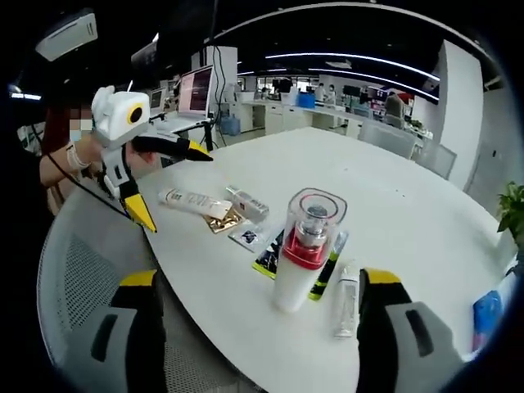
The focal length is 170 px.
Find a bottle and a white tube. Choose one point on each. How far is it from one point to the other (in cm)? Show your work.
Bottle: at (254, 210), depth ≈ 33.4 cm
White tube: at (184, 201), depth ≈ 35.5 cm
Difference across the image ≈ 15.6 cm
Depth difference = 35.5 − 33.4 = 2.1 cm
Total distance = √(difference across the image² + depth difference²) = √(15.6² + 2.1²) = 15.7 cm
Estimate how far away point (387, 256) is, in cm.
24.4
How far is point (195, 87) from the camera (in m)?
0.624
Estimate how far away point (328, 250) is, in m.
0.124
